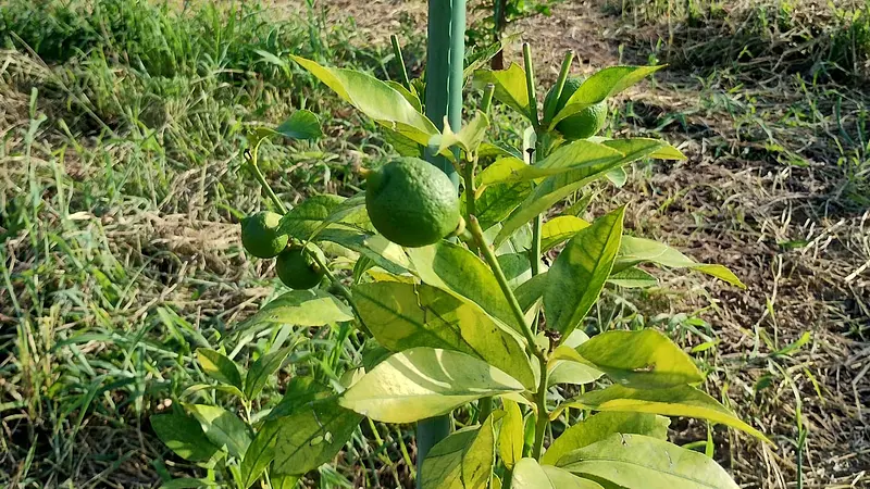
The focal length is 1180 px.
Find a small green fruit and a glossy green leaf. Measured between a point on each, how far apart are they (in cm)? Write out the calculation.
Small green fruit: pixel (411, 202), depth ≈ 54.8 cm
Glossy green leaf: pixel (661, 403), depth ≈ 62.1 cm
Gap in the image plane ≈ 16.6 cm
Depth gap = 62.1 - 54.8 = 7.3 cm
Distance = √(gap in the image plane² + depth gap²) = √(16.6² + 7.3²) = 18.1 cm
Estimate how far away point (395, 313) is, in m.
0.644
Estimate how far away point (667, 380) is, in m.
0.583
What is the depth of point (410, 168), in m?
0.556
